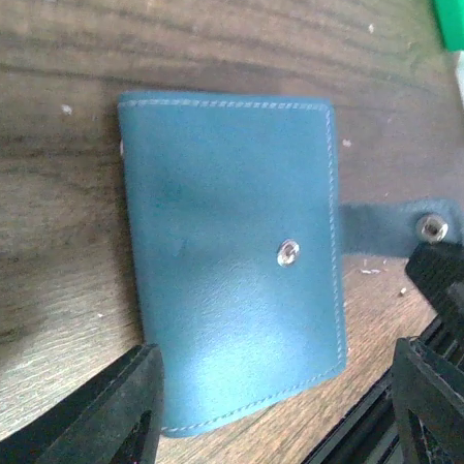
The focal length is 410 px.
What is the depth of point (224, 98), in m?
0.124
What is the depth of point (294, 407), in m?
0.195
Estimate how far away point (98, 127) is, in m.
0.116
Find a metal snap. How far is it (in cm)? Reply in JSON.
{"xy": [288, 251], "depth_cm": 14.0}
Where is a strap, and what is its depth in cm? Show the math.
Position in the image: (376, 228)
Endpoints: (403, 203), (406, 257)
Apparent size = √((406 - 403)² + (257 - 203)²) = 54 px
Actual size ≈ 2.0 cm
Distance = focal length · actual size / apparent size = 410 · 2.0 / 54 = 15.2 cm
